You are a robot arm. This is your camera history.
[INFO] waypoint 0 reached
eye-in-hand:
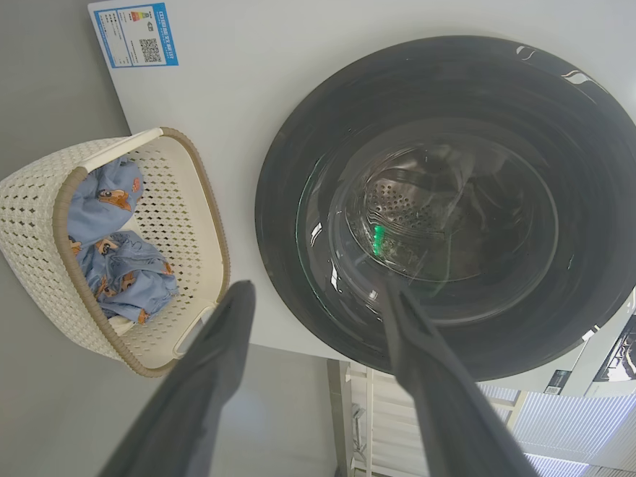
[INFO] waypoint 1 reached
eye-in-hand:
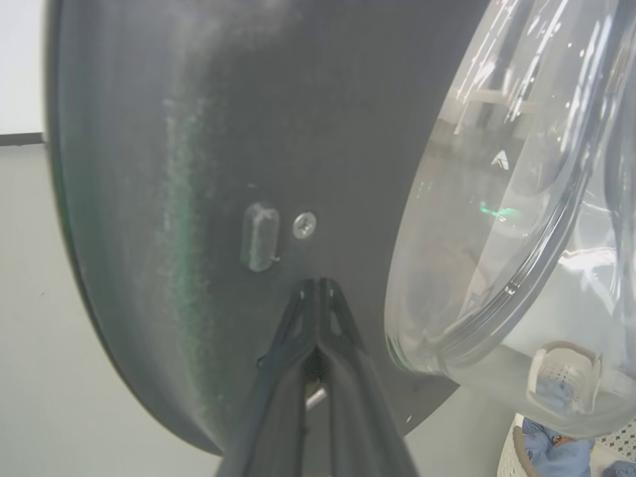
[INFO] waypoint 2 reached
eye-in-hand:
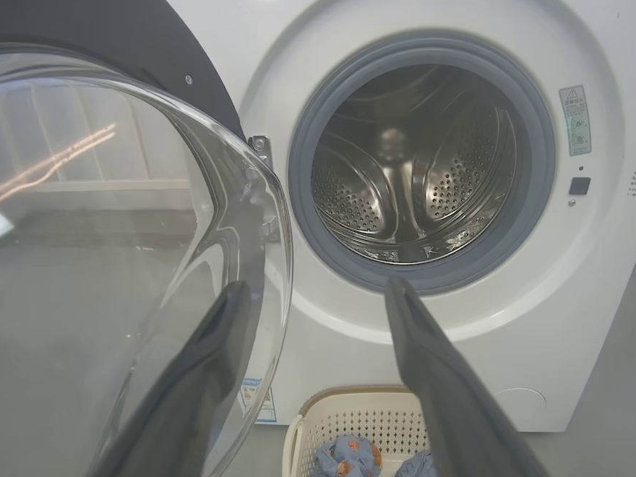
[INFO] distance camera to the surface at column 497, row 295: 50.1cm
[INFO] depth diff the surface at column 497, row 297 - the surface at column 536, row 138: 10.6cm
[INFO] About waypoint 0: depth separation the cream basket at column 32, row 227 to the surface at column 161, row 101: 12.9cm
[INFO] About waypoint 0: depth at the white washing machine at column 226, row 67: 41.2cm
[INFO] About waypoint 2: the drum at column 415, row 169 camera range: 47.5cm
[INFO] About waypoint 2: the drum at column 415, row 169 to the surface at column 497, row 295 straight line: 21.5cm
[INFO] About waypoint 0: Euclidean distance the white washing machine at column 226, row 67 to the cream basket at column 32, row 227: 25.9cm
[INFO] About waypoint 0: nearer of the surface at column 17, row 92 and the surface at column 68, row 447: the surface at column 17, row 92
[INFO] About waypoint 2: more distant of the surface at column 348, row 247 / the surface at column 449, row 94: the surface at column 348, row 247
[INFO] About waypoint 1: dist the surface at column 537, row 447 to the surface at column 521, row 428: 3.1cm
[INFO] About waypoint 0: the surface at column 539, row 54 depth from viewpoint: 30.2cm
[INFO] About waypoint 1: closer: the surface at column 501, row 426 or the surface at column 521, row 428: the surface at column 521, row 428
